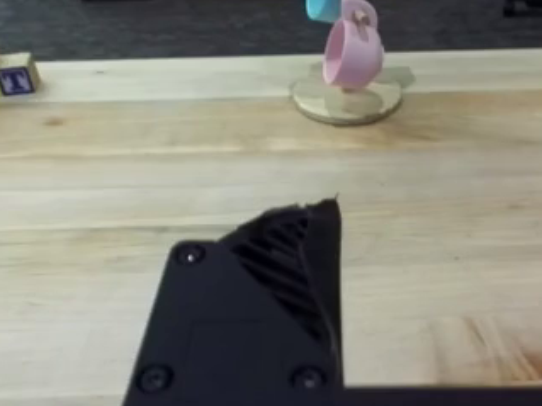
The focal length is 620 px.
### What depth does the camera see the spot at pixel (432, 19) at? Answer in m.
2.775 metres.

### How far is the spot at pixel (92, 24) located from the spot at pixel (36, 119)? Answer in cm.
262.5 centimetres.

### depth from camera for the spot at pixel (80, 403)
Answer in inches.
13.8 inches.

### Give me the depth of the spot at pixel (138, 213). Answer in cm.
47.1 centimetres.

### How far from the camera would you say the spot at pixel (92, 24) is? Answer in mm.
3018 millimetres.

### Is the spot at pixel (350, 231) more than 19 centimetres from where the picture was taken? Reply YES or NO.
YES.

